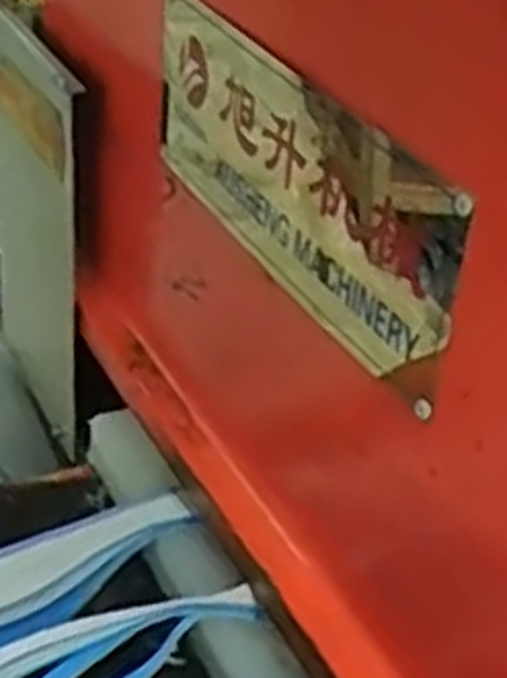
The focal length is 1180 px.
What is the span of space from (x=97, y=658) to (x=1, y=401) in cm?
45.0

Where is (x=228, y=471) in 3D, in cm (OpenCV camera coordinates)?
(-1.5, 7.7, 68.4)

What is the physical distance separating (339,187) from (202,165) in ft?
0.50

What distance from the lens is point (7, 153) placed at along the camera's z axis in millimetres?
910

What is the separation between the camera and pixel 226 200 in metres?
0.63

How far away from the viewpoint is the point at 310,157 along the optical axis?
20.66 inches

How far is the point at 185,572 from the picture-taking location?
69.6 cm

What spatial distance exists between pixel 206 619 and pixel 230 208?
0.21m

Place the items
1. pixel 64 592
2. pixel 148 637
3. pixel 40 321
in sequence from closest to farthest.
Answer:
1. pixel 148 637
2. pixel 64 592
3. pixel 40 321

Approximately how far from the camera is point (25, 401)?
101.4cm

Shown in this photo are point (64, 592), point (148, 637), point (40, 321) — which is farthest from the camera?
point (40, 321)

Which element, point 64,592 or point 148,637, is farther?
point 64,592

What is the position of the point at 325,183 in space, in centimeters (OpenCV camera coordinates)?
(3.2, -6.8, 52.0)

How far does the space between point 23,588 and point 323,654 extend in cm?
18.6

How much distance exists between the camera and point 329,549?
0.65 metres

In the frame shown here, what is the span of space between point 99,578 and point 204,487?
8.1 cm

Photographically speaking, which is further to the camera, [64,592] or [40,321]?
[40,321]

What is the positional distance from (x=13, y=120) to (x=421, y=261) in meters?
0.49

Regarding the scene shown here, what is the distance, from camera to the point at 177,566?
0.70 m

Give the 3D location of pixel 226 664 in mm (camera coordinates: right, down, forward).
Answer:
(-14, 171, 621)

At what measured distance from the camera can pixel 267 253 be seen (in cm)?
58.5

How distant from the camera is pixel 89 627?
58.3 cm
